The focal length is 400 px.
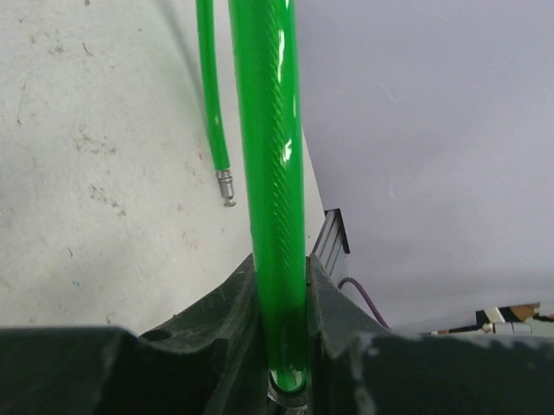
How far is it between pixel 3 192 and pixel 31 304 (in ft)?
0.18

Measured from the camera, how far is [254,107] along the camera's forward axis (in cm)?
7.9

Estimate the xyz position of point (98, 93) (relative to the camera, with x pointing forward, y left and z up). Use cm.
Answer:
(24.2, 10.5, 6.8)

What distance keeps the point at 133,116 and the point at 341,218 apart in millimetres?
483

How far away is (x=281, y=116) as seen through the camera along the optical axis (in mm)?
79

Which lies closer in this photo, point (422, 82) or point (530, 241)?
point (422, 82)

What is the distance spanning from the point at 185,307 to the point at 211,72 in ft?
0.60

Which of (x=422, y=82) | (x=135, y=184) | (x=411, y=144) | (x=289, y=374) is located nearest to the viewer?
(x=289, y=374)

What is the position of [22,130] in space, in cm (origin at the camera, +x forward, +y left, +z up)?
(19.7, 12.2, 3.7)

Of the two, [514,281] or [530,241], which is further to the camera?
[514,281]

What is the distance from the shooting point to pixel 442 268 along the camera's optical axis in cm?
69.3

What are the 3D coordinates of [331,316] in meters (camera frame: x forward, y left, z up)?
(0.084, -0.012, -0.023)

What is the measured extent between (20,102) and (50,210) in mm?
54

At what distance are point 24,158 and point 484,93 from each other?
541 mm

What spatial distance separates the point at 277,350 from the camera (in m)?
0.10

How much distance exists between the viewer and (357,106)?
1.929 ft

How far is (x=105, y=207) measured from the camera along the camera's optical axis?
0.24 metres

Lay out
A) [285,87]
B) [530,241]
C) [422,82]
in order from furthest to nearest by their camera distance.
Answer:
[530,241], [422,82], [285,87]

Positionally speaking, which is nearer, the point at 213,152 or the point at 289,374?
the point at 289,374

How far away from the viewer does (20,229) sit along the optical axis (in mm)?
191

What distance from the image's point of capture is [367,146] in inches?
24.18

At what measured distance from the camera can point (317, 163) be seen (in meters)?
0.65

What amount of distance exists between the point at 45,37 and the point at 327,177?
0.49 meters
